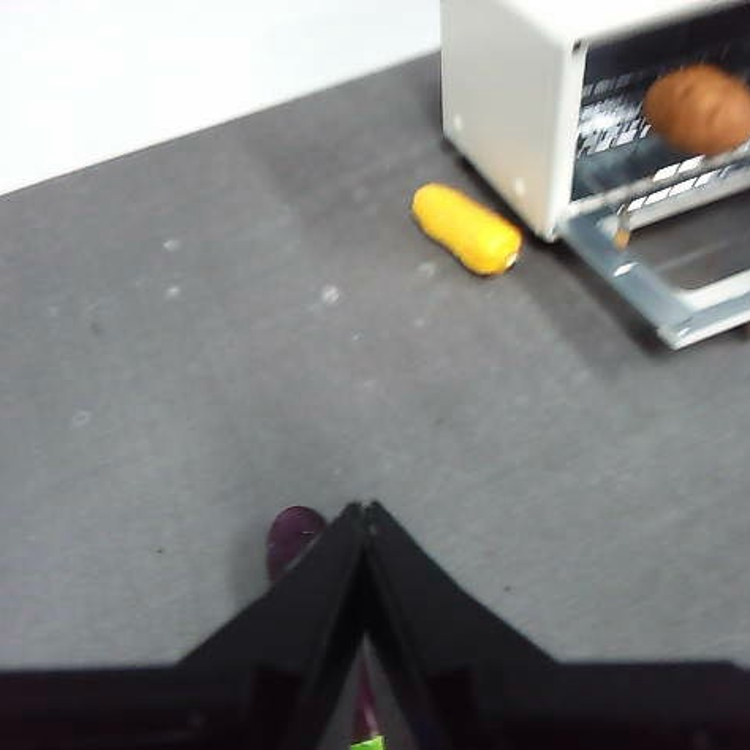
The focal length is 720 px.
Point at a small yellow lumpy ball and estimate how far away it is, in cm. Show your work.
Location: (469, 230)
Endpoints: (449, 251), (479, 204)
Size in pixels = √((479 - 449)² + (251 - 204)²) = 56 px
Physical size ≈ 4.7 cm
Distance = focal length · physical size / size in pixels = 720 · 4.7 / 56 = 60.4 cm
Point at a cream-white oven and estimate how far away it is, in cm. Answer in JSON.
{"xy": [508, 95], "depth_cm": 57.7}
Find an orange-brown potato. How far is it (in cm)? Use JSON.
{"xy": [701, 109], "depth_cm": 53.4}
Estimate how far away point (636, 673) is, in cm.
5.6
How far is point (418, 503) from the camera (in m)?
0.489
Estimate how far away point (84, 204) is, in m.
0.771
